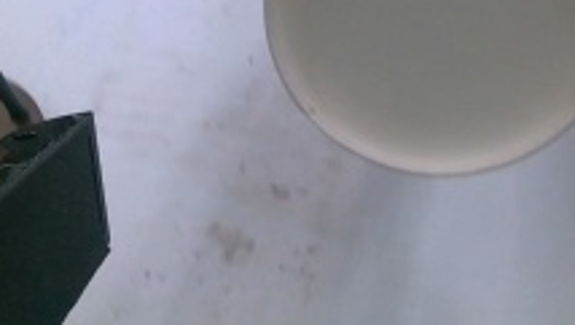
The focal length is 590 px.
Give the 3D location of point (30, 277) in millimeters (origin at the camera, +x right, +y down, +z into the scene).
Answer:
(-33, 15, 77)

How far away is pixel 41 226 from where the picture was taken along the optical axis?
7.9 centimetres

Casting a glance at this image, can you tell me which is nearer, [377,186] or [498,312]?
[498,312]

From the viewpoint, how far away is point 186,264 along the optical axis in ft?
0.756

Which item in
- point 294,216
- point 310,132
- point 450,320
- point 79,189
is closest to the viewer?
point 79,189

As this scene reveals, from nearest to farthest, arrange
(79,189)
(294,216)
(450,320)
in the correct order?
(79,189) < (450,320) < (294,216)

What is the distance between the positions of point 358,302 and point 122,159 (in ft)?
0.398

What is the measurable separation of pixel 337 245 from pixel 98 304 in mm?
92

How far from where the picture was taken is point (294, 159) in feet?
0.856

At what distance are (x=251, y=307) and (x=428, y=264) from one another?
70 millimetres

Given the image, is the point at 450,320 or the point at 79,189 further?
the point at 450,320

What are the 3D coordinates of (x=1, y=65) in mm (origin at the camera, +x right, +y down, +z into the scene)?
(-145, -50, 301)

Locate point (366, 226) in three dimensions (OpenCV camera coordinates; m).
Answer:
(0.033, 0.026, 0.239)

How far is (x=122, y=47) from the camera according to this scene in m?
0.309

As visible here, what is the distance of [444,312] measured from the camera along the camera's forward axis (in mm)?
216

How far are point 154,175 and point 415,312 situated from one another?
0.123 m

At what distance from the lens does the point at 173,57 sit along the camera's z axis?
0.995 feet

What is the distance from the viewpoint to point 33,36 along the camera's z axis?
0.315 meters

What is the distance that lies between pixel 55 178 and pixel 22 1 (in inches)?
11.56

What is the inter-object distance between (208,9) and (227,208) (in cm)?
13.4

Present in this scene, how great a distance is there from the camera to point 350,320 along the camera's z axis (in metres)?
0.215

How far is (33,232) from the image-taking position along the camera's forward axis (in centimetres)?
7.7
